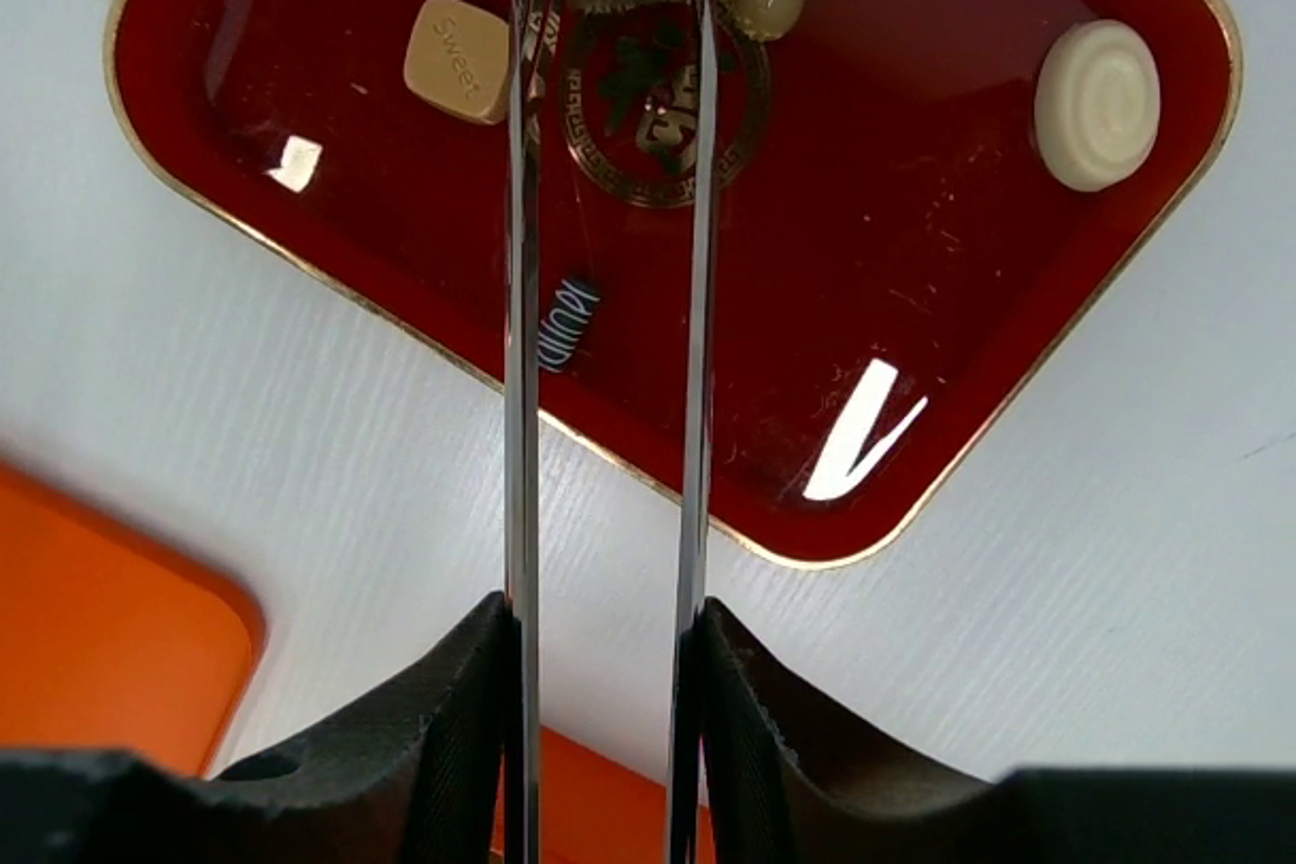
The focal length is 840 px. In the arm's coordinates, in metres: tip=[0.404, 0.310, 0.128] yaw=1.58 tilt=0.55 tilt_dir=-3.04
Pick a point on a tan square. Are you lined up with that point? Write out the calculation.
Tan square: pixel (456, 64)
Where the gripper would land: (626, 472)
Offset right in the image: about -0.043 m
Offset up in the image: about 0.103 m
Image right, in the arm's axes = (cos(yaw), sin(yaw)) = (cos(1.58), sin(1.58)) = (-0.009, 1.000)
Image up, in the arm's axes = (-sin(yaw), cos(yaw)) = (-1.000, -0.009)
Move = offset right * image right + offset up * image up = -0.043 * (-0.009, 1.000) + 0.103 * (-1.000, -0.009) = (-0.103, -0.044) m
New position = tip + move = (0.404, 0.310) + (-0.103, -0.044) = (0.301, 0.266) m
Length of the move = sqrt((-0.103)^2 + (-0.044)^2) = 0.112 m
Lined up (within 0.02 m)? 0.112 >= 0.02, so no
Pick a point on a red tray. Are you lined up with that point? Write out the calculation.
Red tray: pixel (905, 254)
Where the gripper would land: (626, 472)
Offset right in the image: about 0.075 m
Offset up in the image: about 0.059 m
Image right, in the arm's axes = (cos(yaw), sin(yaw)) = (cos(1.58), sin(1.58)) = (-0.009, 1.000)
Image up, in the arm's axes = (-sin(yaw), cos(yaw)) = (-1.000, -0.009)
Move = offset right * image right + offset up * image up = 0.075 * (-0.009, 1.000) + 0.059 * (-1.000, -0.009) = (-0.060, 0.074) m
New position = tip + move = (0.404, 0.310) + (-0.060, 0.074) = (0.344, 0.384) m
Length of the move = sqrt((-0.060)^2 + 0.074^2) = 0.095 m
Lined up (within 0.02 m)? 0.095 >= 0.02, so no
